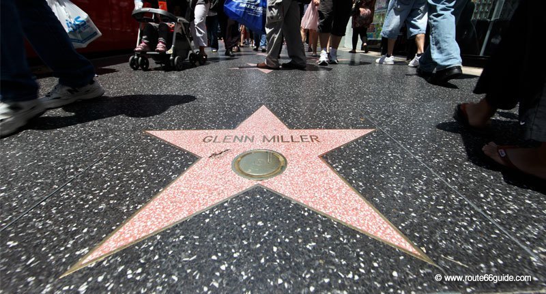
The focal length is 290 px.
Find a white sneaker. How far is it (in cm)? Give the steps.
Location: (71, 94)
Edge pixels: (39, 100), (103, 89)
Apparent size = √((103 - 39)² + (100 - 89)²) = 65 px
Actual size ≈ 32.4 cm
Distance = focal length · actual size / apparent size = 290 · 32.4 / 65 = 144.6 cm
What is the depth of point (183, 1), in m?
2.92
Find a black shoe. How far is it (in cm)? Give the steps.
Location: (445, 75)
Edge pixels: (428, 81), (462, 69)
Apparent size = √((462 - 428)² + (81 - 69)²) = 36 px
Actual size ≈ 23.3 cm
Distance = focal length · actual size / apparent size = 290 · 23.3 / 36 = 187.7 cm
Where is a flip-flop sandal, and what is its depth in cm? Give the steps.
Location: (465, 122)
Edge pixels: (455, 108), (486, 135)
Apparent size = √((486 - 455)² + (135 - 108)²) = 41 px
Actual size ≈ 17.3 cm
Distance = focal length · actual size / apparent size = 290 · 17.3 / 41 = 122.4 cm
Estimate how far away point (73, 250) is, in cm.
69.9
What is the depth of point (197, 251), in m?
0.69
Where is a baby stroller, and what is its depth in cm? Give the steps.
Location: (175, 49)
Edge pixels: (132, 13), (194, 65)
Apparent size = √((194 - 132)² + (65 - 13)²) = 81 px
Actual size ≈ 70.3 cm
Distance = focal length · actual size / apparent size = 290 · 70.3 / 81 = 251.7 cm
